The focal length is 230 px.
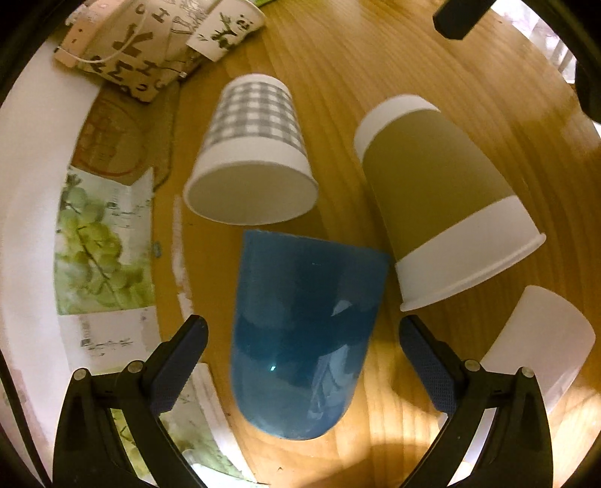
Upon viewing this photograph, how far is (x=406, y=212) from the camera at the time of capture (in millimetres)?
75

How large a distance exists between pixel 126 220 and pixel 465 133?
0.340 m

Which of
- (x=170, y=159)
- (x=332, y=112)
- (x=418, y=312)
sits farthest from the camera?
(x=170, y=159)

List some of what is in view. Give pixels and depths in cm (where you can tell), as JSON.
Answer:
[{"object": "white cup", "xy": [537, 345]}, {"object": "grey checked paper cup", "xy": [252, 150], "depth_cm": 9.1}, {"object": "blue plastic cup", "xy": [304, 334], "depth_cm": 8.8}, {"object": "brown-sleeved paper cup", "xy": [443, 195], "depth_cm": 6.3}, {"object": "wooden table", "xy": [432, 94], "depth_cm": 11.8}]

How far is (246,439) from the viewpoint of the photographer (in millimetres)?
153

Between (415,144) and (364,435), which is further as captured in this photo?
(364,435)

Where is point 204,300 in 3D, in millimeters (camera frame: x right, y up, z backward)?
(-79, -40, -174)

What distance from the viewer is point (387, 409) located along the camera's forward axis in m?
0.117

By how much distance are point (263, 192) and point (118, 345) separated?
0.222 metres

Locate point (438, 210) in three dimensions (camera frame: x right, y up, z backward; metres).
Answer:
(0.045, 0.013, -0.065)

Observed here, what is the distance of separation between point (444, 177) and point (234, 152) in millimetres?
83

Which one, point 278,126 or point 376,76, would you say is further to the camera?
point 376,76

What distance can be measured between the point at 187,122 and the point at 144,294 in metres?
0.196

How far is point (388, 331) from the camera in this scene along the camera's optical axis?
4.83 inches

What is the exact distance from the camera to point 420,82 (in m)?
0.121

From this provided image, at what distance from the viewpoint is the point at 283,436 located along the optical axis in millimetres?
89

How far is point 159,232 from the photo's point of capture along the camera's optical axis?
0.204 m

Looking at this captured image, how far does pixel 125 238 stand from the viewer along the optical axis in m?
0.213
